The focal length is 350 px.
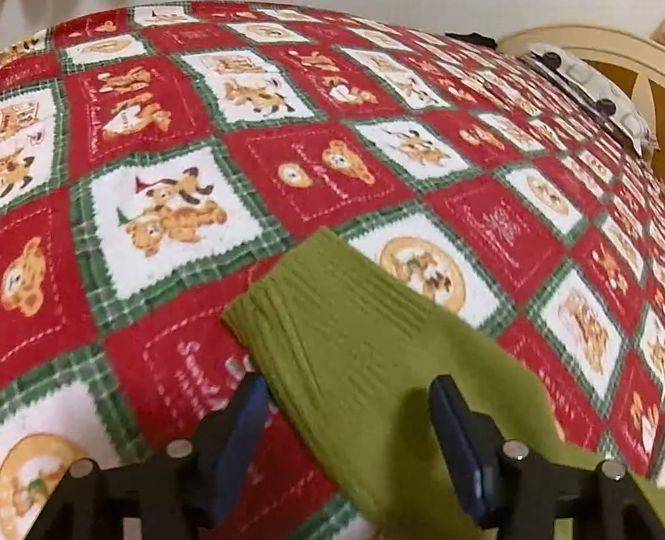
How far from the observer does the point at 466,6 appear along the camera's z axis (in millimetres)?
1335

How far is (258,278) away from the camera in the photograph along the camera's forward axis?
0.14 m

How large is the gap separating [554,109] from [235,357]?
864 mm

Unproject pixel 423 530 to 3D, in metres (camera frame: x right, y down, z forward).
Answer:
(0.031, 0.088, 0.094)

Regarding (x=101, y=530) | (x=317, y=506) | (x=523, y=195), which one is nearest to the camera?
(x=101, y=530)

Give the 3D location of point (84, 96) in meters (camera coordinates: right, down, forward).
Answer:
(-0.180, -0.129, 0.187)

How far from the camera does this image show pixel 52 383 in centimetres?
9.0

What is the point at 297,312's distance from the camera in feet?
0.43

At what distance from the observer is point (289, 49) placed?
0.32 m

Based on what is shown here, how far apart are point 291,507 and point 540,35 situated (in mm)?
1832

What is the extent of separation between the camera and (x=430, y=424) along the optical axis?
0.11 metres

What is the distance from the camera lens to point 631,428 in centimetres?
15.4

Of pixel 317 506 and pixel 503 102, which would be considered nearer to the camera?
pixel 317 506

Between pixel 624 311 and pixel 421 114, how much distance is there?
0.26 meters

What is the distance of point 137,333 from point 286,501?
78 millimetres

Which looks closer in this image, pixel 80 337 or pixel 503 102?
pixel 80 337

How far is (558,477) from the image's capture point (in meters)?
0.06

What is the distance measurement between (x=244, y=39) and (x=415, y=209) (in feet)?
0.91

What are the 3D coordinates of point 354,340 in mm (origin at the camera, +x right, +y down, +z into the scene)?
(8, 26, 129)

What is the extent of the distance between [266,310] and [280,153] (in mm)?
111

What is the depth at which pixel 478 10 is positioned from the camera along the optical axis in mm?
1303

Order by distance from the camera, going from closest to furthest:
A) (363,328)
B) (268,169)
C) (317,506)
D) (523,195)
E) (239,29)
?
(317,506) < (363,328) < (268,169) < (523,195) < (239,29)

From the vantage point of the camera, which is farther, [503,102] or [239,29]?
[503,102]
